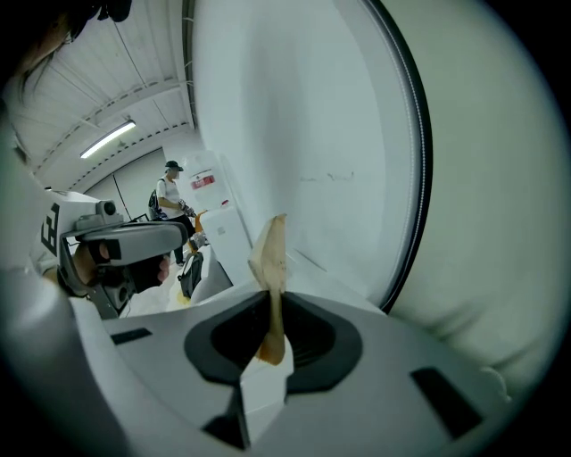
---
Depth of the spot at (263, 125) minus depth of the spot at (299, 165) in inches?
1.7 inches
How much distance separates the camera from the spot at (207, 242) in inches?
57.4 inches
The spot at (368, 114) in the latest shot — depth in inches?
3.6 inches
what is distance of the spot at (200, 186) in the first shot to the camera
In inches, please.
33.3 inches
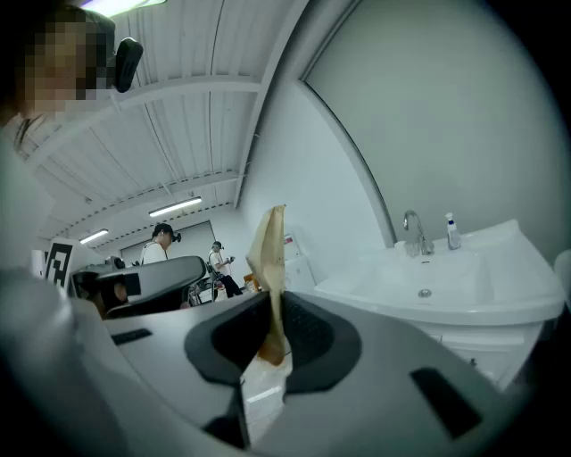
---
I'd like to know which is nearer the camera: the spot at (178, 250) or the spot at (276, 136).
the spot at (276, 136)
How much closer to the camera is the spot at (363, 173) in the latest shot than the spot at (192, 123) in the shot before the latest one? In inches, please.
60.7 inches
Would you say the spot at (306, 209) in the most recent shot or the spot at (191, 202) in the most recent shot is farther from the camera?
the spot at (191, 202) in the most recent shot
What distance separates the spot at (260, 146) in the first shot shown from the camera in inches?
12.4 inches
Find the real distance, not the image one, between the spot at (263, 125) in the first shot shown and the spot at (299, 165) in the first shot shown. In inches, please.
5.9 inches
